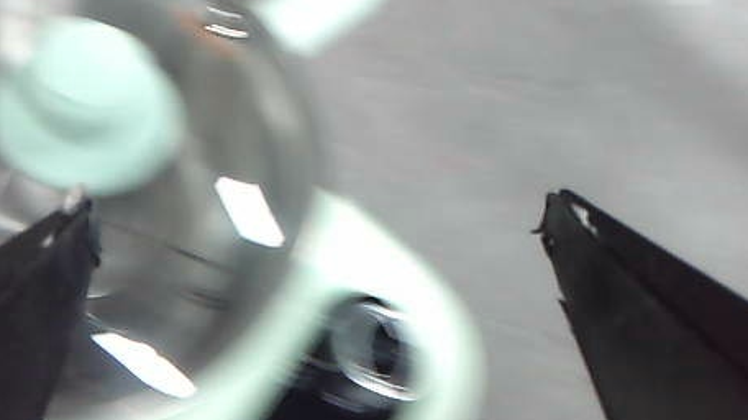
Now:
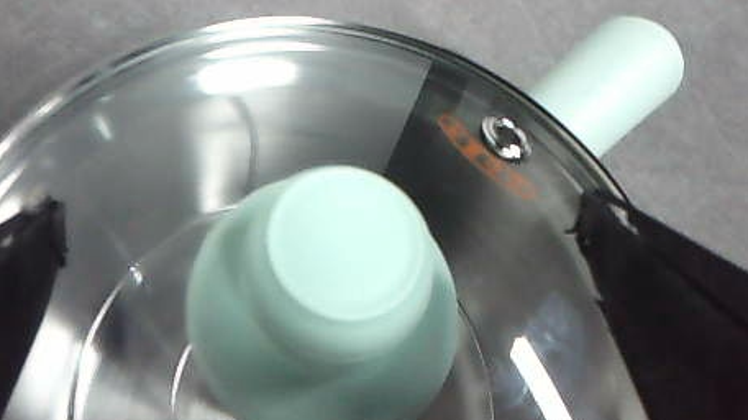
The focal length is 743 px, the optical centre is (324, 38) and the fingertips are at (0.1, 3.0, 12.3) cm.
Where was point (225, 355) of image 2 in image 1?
[10, 134]
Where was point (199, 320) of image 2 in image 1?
out of view
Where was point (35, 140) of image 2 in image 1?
out of view
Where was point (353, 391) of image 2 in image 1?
[96, 151]
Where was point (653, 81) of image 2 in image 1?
[364, 3]
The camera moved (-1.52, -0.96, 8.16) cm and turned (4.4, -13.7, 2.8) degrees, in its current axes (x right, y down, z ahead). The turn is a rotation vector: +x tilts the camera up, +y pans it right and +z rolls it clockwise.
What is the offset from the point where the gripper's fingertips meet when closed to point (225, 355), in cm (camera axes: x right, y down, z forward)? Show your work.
In image 1: (10, 134)
Lens distortion: small
Without the rotation = (10, 134) rotated by (-4.4, 13.7, -2.8) degrees = (207, 195)
Parallax in y = 195 - 355 = -160 px
Pixels from centre = 195 - 38 = 157 px
Depth = (focal length * move down - pixels from centre * move ahead) / parallax = (743 * (-0.96) - 157 * 8.16) / (-160) = (-713.28 - 1281.12) / (-160) = -1994.4 / (-160) = 12.5 cm
Right of the camera = (x - centre x) * depth / focal length = (225 - 324) * 12.5 / 743 = -1.7 cm
Down from the camera = (y - centre y) * depth / focal length = (355 - 38) * 12.5 / 743 = 5.3 cm
From the fingertips = (right, down, depth) - fingertips = (-1.7, 5.3, 12.5) - (0.1, 3.0, 12.3) = (-1.8, 2.3, 0.2) cm
If I closed now, would that point be between the fingertips? no
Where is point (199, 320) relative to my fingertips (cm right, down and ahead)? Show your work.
In image 1: out of view, so can't triangulate
Depth by eye ≈ 13.0 cm
Right of the camera = (x - centre x) * depth / focal length = (199 - 324) * 13.0 / 743 = -2.2 cm
Down from the camera = (y - centre y) * depth / focal length = (320 - 38) * 13.0 / 743 = 4.9 cm
From the fingertips = (right, down, depth) - fingertips = (-2.2, 4.9, 13.0) - (0.1, 3.0, 12.3) = (-2.3, 1.9, 0.7) cm
If I closed now, would that point be between the fingertips? no
